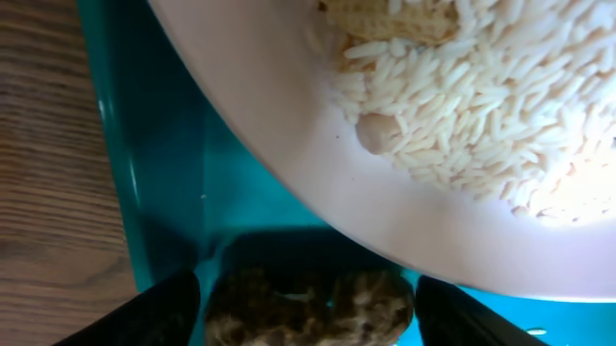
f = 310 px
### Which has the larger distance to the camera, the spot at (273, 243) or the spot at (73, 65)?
spot at (273, 243)

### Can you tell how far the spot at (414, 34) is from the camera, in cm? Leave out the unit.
5.5

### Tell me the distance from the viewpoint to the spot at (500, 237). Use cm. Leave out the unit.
8.3

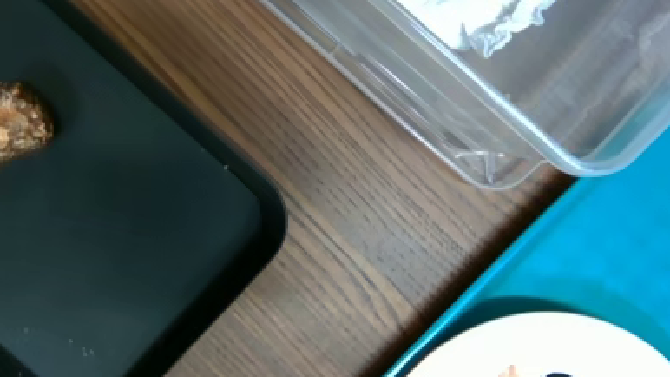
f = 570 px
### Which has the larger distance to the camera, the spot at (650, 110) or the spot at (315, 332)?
spot at (315, 332)

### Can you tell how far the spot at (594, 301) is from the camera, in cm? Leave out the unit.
32.7

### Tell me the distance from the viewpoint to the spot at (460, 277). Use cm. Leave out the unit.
31.6

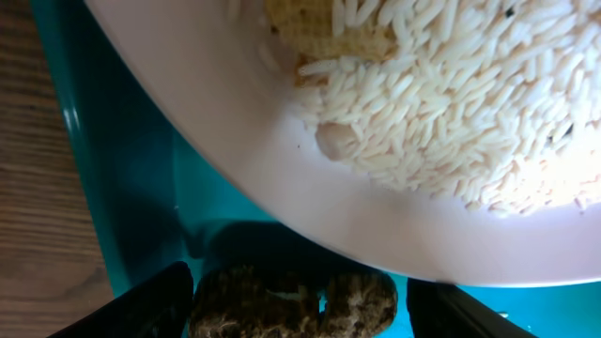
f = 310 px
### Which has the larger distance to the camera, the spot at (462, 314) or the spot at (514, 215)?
spot at (514, 215)

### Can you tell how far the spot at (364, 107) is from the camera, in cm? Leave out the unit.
6.8

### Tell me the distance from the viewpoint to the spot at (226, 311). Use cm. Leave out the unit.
8.5

